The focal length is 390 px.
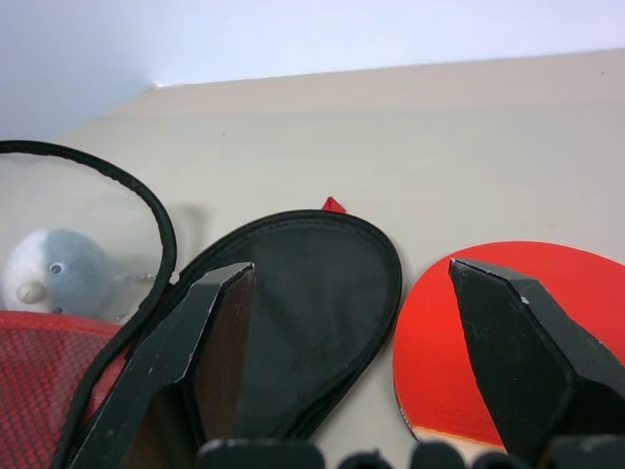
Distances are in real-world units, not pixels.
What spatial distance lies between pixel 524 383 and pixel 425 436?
0.116 meters

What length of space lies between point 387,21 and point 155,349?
0.652 metres

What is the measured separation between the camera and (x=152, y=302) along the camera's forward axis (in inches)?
10.54

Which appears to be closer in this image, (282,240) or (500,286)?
(500,286)

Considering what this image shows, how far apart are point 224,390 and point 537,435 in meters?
0.056

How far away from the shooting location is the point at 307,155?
0.423 metres

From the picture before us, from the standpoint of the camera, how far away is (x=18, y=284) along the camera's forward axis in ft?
0.815

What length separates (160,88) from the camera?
844mm

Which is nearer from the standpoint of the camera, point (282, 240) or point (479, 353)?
point (479, 353)

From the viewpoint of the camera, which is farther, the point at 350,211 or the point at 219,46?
the point at 219,46

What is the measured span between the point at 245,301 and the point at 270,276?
0.186 meters

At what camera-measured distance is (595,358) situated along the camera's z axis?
2.38 inches

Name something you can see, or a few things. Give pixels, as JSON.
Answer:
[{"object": "paddle", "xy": [458, 333]}]

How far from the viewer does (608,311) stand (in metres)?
0.189

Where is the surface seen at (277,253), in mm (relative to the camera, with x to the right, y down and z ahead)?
(-23, 14, 293)

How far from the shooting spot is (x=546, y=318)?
0.221ft

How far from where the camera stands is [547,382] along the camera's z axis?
0.207 feet

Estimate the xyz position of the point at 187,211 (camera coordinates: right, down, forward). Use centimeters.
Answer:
(-11.7, -2.2, 37.6)
